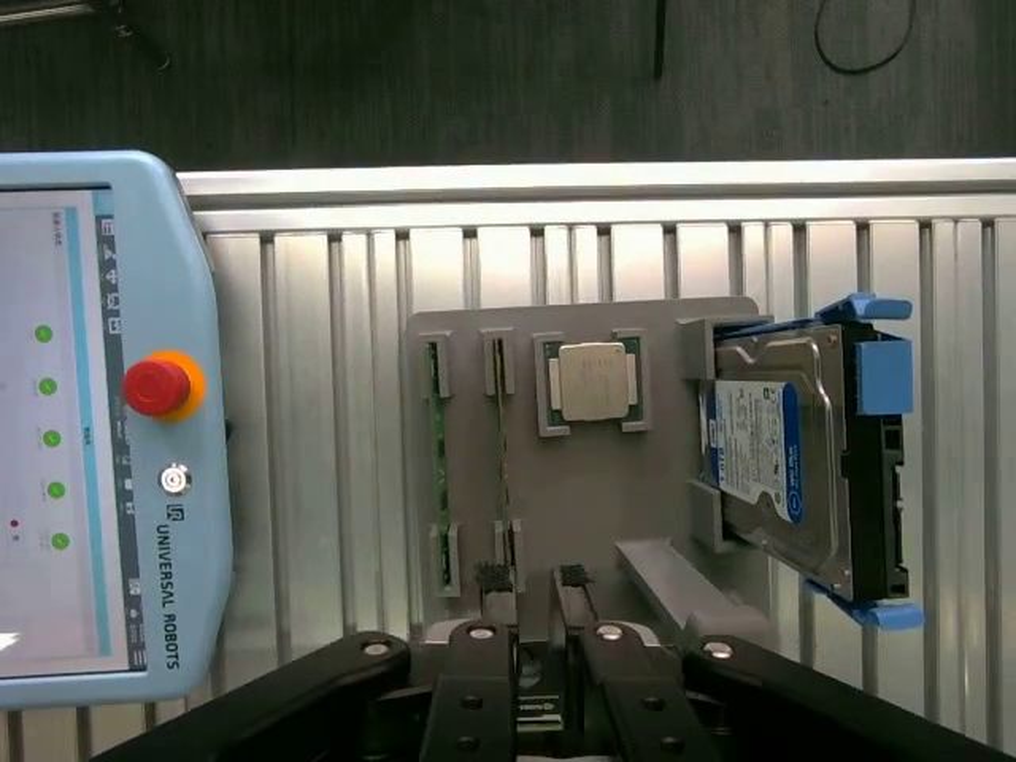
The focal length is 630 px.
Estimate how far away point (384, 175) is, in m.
0.368
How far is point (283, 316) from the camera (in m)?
0.367
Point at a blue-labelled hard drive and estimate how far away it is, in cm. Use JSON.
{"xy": [773, 454], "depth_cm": 27.5}
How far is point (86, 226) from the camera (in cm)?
32.4
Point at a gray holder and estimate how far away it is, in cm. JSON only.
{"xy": [637, 494], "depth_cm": 37.0}
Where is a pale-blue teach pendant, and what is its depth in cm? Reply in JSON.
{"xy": [103, 427], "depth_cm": 33.0}
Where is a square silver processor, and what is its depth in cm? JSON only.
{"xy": [589, 381], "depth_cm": 35.3}
